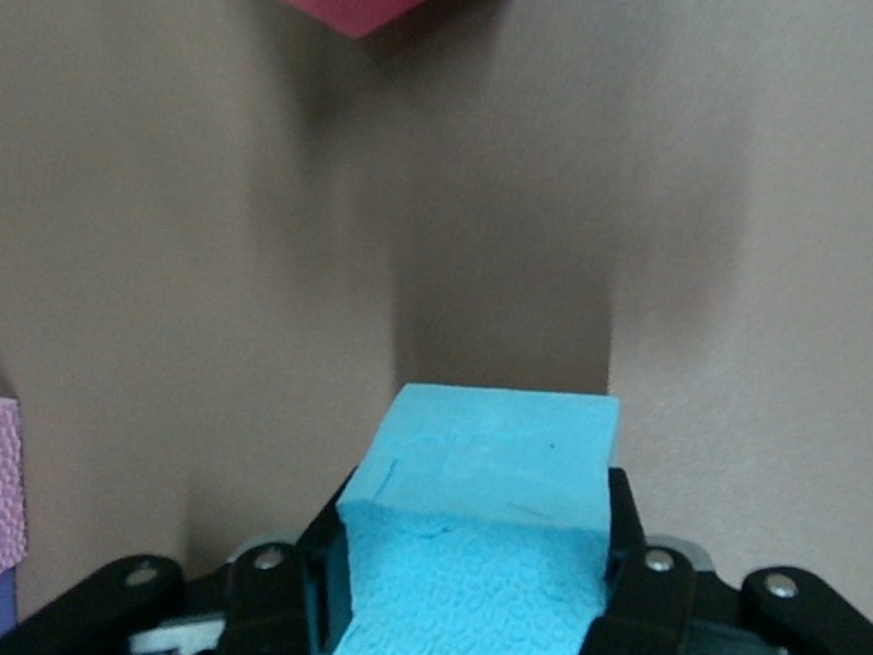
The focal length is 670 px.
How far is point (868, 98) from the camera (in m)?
0.181
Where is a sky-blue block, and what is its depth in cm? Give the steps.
Location: (473, 506)
Edge pixels: (348, 528), (607, 545)
Apparent size = √((607 − 348)² + (545 − 528)²) = 260 px
True size ≈ 5.1 cm
Depth = focal length × true size ÷ apparent size = 670 × 5.1 ÷ 260 = 13.1 cm
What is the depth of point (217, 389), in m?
0.217
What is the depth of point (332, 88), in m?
0.199
